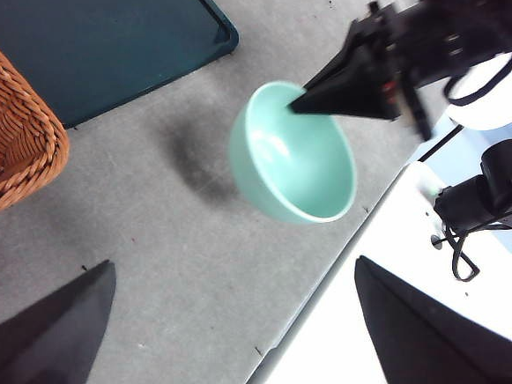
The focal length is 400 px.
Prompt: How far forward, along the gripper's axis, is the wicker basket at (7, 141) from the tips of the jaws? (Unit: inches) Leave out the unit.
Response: 6.9

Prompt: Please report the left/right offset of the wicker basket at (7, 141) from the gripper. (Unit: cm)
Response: left: 16.7

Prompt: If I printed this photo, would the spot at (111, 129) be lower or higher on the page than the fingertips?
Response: higher

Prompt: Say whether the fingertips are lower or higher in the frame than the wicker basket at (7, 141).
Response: lower

